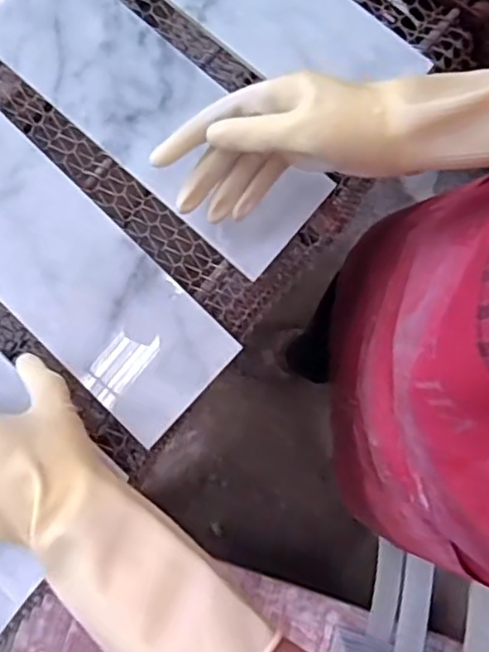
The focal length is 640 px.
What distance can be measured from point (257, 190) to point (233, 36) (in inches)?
6.27

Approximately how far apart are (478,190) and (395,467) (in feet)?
0.720

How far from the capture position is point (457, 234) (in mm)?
440

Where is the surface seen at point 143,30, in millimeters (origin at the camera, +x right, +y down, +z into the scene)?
(-84, -248, 494)

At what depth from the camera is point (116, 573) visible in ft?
1.206

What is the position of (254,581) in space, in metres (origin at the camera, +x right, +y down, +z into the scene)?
(0.009, 0.390, 1.101)

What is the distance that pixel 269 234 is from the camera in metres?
0.507

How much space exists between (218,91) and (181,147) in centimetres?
12.1

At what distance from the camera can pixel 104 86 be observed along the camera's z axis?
0.488m

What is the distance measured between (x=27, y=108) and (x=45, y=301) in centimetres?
16.7

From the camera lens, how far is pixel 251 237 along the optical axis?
0.504 metres

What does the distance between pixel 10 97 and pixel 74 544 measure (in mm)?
350

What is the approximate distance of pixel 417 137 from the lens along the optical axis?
0.381 m

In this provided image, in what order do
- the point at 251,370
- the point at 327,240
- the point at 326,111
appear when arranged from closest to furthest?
1. the point at 326,111
2. the point at 327,240
3. the point at 251,370

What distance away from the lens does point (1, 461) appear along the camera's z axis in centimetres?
38.5

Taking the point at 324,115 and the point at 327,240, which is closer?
the point at 324,115

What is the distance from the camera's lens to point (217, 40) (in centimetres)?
50.9

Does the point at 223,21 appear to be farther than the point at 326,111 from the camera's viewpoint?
Yes

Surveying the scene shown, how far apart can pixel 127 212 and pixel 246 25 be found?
190 millimetres

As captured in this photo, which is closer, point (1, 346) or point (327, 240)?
point (1, 346)

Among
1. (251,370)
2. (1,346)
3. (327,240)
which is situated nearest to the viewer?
(1,346)

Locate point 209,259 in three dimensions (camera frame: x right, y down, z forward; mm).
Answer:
(-29, -56, 516)

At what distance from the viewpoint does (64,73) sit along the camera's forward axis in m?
0.485
